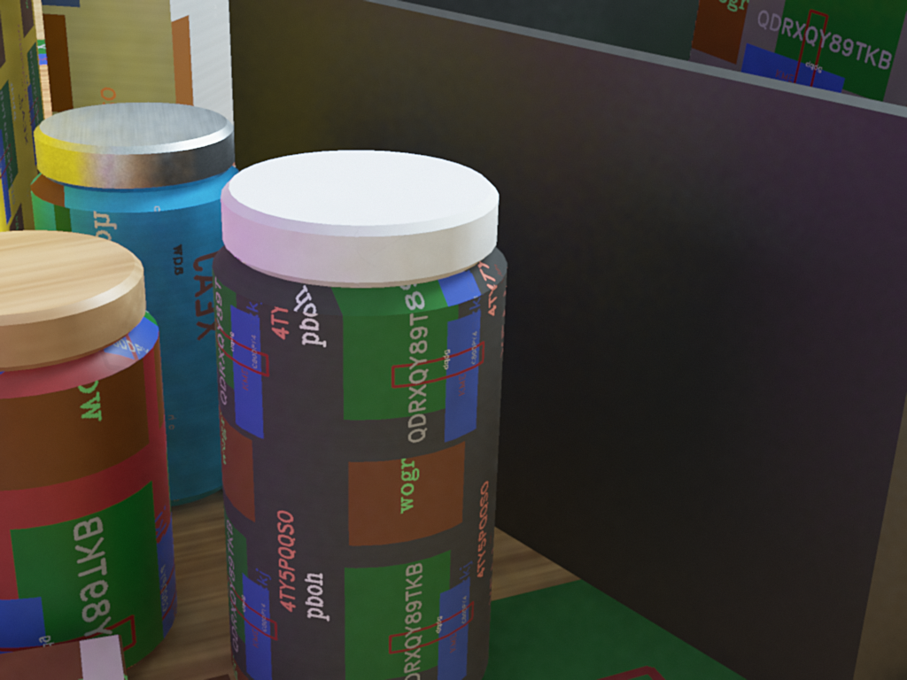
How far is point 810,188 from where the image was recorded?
0.315 meters

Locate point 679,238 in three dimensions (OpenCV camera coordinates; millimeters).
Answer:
(62, -28, 351)

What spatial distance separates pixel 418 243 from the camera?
0.950 ft

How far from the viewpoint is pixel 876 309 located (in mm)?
309

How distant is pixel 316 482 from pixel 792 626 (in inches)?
5.61

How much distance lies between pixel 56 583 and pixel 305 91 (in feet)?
0.689

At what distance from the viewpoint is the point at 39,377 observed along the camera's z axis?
31.6 centimetres

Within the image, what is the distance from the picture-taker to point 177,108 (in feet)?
1.463

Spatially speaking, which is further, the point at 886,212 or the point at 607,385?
the point at 607,385

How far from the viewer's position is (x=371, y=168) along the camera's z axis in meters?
0.329

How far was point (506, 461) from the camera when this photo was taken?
1.417 ft

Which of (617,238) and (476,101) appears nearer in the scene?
(617,238)

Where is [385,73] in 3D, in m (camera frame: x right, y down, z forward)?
(-0.023, -0.090, 0.430)

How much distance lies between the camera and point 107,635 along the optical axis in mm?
350

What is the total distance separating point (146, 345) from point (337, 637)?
0.092 metres

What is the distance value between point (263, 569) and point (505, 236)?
13.7 cm

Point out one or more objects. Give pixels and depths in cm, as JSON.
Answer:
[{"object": "jar", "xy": [359, 415], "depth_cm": 30.0}]

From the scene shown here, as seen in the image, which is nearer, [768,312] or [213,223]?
[768,312]
